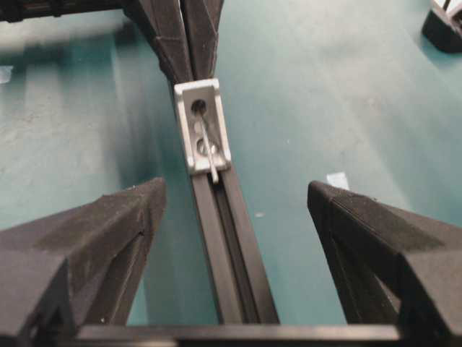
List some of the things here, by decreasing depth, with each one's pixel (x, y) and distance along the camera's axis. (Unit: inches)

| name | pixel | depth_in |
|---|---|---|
| black plastic part | [444, 37] | 12.1 |
| silver metal bracket | [198, 104] | 7.8 |
| thin metal pin | [214, 174] | 7.6 |
| black plastic part | [242, 288] | 6.6 |

